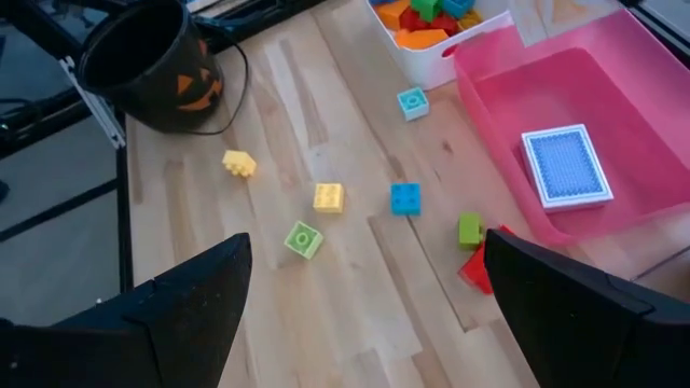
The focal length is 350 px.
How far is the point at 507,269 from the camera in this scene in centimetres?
9.4

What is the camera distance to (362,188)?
44.0 cm

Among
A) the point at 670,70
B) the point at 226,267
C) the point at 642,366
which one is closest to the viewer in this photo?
the point at 642,366

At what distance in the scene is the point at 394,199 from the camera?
1.312 feet

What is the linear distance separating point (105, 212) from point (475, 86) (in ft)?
1.87

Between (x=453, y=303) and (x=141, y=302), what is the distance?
343 millimetres

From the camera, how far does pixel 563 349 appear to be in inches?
2.96

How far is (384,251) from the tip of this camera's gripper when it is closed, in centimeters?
29.6

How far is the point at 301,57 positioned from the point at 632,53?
433 mm

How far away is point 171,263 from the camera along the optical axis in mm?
462

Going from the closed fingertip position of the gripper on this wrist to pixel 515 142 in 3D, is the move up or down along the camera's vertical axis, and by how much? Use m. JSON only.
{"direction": "up", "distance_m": 0.075}

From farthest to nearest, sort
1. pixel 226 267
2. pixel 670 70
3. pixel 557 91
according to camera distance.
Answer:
pixel 557 91, pixel 670 70, pixel 226 267

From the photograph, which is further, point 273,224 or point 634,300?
point 273,224

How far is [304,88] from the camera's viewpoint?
1.757ft

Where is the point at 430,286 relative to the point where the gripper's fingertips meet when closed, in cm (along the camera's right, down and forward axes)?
(8.2, 8.2, 26.2)

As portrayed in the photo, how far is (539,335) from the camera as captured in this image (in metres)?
0.08

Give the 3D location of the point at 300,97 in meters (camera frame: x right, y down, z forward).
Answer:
(-0.065, -0.140, 0.530)

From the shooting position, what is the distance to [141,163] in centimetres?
55.5

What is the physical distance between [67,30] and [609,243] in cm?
76.1

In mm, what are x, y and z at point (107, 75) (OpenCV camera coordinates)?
(-350, -170, 515)

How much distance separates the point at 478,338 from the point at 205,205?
0.38m

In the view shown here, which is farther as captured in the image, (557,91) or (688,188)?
(557,91)

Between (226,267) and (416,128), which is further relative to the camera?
(416,128)

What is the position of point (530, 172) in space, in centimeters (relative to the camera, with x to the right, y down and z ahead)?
(20.4, -1.9, 38.0)

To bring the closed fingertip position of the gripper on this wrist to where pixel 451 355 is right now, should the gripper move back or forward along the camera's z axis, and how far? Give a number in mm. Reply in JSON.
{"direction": "forward", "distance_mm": 230}

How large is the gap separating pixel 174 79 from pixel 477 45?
0.38 metres

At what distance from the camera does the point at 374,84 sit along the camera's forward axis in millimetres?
505
